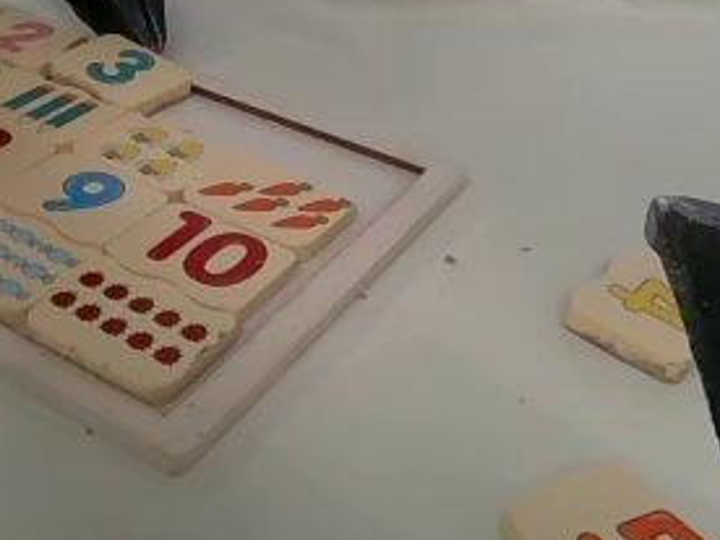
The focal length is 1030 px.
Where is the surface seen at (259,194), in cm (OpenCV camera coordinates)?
(-2.4, -1.8, 24.4)

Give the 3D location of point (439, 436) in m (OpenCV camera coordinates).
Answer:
(0.014, 0.030, 0.194)

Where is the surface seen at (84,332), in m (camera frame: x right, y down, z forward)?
(-0.054, 0.012, 0.195)

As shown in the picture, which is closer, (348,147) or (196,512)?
(196,512)

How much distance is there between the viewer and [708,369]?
0.101 metres

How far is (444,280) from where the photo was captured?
235 millimetres

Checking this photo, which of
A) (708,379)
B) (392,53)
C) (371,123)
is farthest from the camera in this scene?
(392,53)

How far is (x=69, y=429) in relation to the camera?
180mm

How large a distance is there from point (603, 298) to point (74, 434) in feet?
0.389

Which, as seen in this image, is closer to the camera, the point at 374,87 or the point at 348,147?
the point at 348,147

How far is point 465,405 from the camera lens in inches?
7.98

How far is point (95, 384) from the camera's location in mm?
188

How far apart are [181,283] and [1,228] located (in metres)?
0.045

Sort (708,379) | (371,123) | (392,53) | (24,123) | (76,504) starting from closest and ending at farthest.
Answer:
1. (708,379)
2. (76,504)
3. (24,123)
4. (371,123)
5. (392,53)

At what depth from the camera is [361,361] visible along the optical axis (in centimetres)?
20.8

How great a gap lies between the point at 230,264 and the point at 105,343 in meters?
0.037

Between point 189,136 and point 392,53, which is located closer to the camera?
point 189,136

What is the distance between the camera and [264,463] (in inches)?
7.16

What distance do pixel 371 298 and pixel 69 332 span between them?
67 millimetres

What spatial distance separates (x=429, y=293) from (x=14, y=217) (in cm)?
9.4

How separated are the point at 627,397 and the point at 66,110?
15.7 cm

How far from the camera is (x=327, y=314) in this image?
0.708 feet

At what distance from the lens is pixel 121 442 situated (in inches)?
7.06
